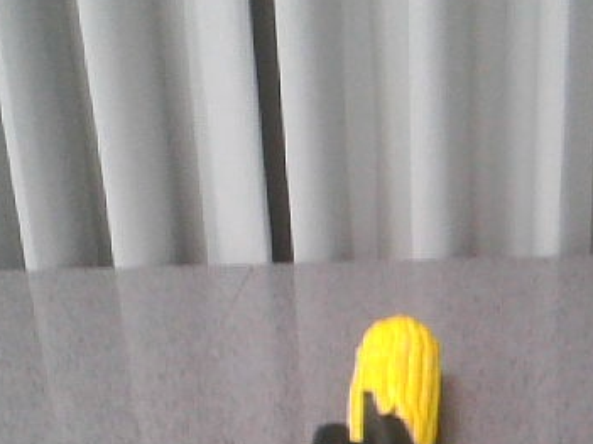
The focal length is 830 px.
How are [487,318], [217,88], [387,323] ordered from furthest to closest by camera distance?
[217,88], [487,318], [387,323]

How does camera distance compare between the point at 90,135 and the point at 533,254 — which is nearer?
the point at 533,254

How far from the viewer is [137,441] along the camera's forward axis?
0.487m

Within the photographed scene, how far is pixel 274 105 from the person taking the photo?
771mm

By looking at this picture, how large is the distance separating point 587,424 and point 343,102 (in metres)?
0.393

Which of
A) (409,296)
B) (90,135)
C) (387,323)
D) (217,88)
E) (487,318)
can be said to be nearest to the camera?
(387,323)

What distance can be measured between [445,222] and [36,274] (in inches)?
15.58

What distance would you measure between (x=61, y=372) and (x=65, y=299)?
0.163m

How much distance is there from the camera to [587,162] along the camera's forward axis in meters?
0.733

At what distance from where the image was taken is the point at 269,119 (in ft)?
2.541

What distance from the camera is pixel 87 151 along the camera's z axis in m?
0.819

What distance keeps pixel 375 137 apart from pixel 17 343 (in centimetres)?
35.2

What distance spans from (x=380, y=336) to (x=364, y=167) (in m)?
0.309

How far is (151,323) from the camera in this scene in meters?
0.671

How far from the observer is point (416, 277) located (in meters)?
0.738

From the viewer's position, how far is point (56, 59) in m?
0.790

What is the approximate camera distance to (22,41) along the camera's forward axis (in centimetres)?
77.2

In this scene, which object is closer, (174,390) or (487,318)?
(174,390)

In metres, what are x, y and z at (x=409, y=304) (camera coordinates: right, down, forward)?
(0.093, 0.068, 0.673)

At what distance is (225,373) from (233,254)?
250 mm

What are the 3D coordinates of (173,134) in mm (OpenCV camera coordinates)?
(-116, -83, 804)

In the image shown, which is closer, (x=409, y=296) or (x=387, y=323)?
(x=387, y=323)

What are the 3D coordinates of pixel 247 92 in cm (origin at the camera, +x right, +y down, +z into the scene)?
(-4.4, -11.7, 76.1)
